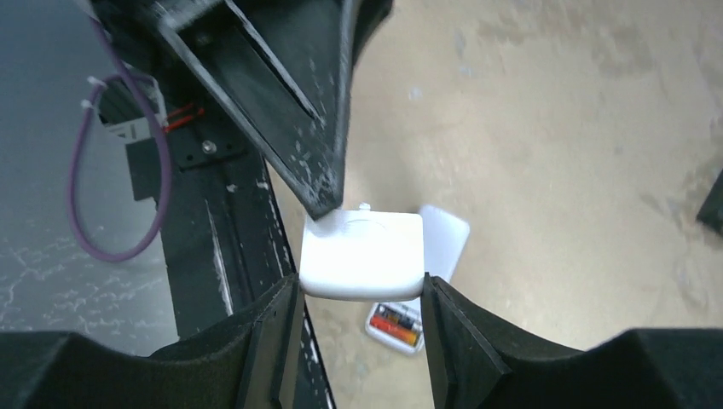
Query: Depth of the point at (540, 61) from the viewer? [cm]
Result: 43.9
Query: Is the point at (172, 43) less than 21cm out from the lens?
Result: yes
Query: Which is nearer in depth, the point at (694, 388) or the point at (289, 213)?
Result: point at (694, 388)
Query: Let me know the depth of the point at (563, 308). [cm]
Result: 34.7
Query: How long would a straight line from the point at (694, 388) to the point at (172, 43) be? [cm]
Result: 14.5
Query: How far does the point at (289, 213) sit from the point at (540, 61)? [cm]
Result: 34.5
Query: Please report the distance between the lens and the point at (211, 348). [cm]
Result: 7.1
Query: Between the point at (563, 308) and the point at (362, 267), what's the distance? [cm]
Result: 28.6
